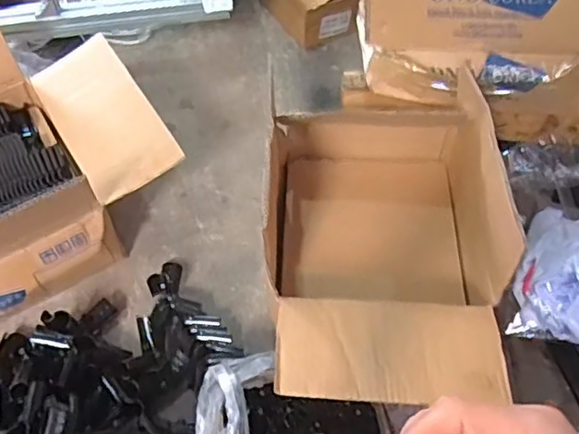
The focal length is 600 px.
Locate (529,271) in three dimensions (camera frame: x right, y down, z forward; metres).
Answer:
(0.323, 0.073, 0.800)

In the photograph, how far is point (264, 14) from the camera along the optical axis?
4.118ft

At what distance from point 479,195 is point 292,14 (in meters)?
0.59

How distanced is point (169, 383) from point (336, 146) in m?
0.44

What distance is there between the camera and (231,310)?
87.6 centimetres

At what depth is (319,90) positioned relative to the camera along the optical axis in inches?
44.20

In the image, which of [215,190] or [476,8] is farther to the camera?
[215,190]

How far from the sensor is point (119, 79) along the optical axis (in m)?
0.91

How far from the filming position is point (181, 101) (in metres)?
1.12

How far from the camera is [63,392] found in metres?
0.74

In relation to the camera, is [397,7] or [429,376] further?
[397,7]

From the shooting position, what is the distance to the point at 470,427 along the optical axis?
9.79 inches

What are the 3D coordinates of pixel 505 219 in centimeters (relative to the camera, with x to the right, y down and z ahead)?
(24.5, 0.3, 67.4)

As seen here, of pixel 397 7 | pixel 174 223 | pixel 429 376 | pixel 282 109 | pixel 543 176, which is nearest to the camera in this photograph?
pixel 429 376

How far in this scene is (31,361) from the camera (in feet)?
2.55

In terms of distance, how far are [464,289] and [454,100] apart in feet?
0.88

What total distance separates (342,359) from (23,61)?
2.583 feet

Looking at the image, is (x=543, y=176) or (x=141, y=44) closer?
(x=543, y=176)

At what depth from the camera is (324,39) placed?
1193mm

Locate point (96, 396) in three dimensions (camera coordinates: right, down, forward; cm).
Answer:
(-24.1, 22.4, 74.9)

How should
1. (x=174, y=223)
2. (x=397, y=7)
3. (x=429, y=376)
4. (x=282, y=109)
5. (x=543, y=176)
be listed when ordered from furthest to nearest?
(x=282, y=109), (x=174, y=223), (x=543, y=176), (x=397, y=7), (x=429, y=376)

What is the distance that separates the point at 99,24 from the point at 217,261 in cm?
46.3

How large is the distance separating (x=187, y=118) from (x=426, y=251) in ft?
1.65
